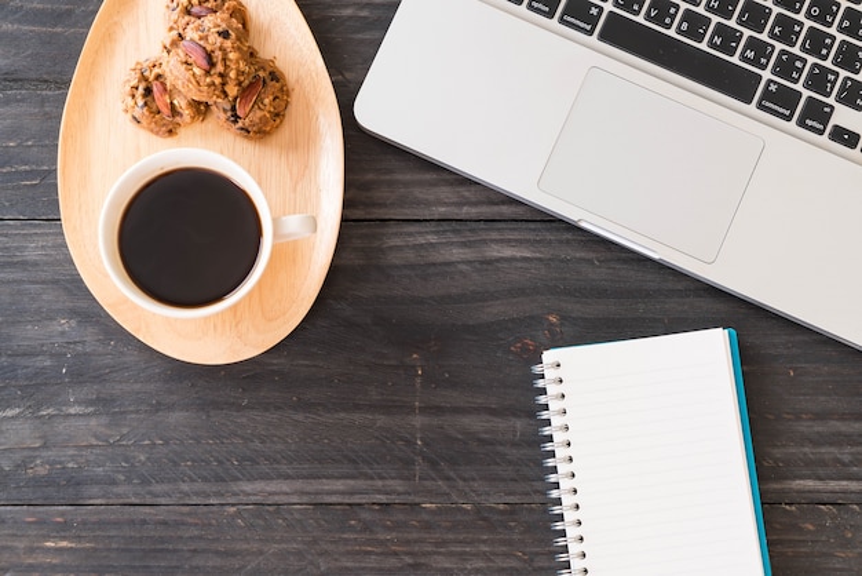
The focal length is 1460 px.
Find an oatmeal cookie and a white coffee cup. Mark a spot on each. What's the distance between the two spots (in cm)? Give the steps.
Oatmeal cookie: pixel (209, 58), depth ~ 75.9 cm
White coffee cup: pixel (190, 233), depth ~ 77.1 cm
Gap in the image plane ~ 9.1 cm
Depth gap = 77.1 - 75.9 = 1.2 cm
Straight-line distance = sqrt(gap in the image plane**2 + depth gap**2) = sqrt(9.1**2 + 1.2**2) = 9.2 cm
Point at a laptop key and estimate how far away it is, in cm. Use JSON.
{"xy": [680, 58], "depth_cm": 79.6}
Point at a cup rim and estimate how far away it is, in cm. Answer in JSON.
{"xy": [134, 188], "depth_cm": 75.9}
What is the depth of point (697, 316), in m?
0.824
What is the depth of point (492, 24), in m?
0.803
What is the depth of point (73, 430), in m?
0.819
